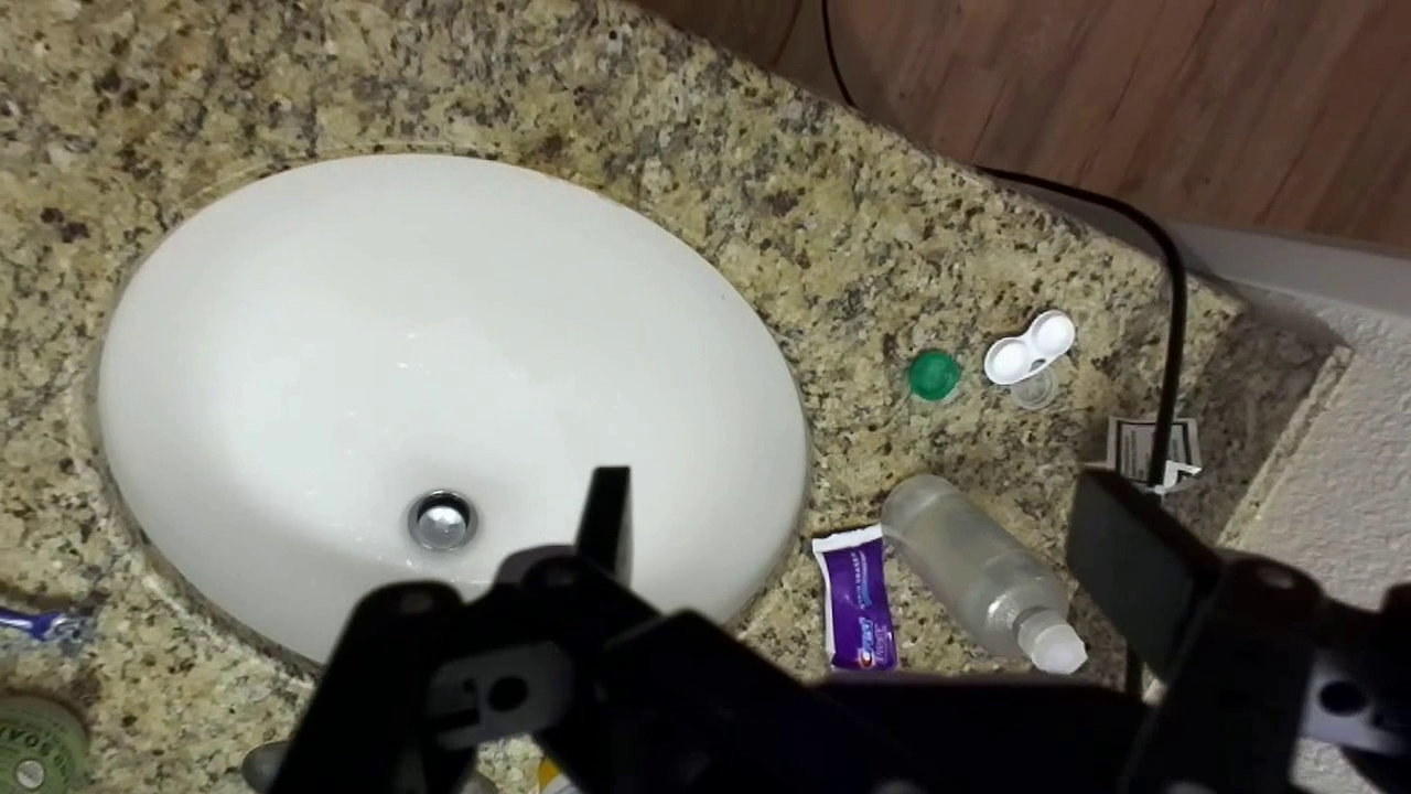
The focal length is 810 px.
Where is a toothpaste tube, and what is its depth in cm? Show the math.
Position in the image: (860, 643)
Endpoints: (824, 605), (886, 596)
Span in pixels = √((886 - 824)² + (605 - 596)²) = 63 px
True span ≈ 4.5 cm
Depth = focal length · true span / span in pixels = 810 · 4.5 / 63 = 57.9 cm
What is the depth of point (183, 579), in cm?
47.3
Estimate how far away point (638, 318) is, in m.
0.501
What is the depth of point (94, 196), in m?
0.394
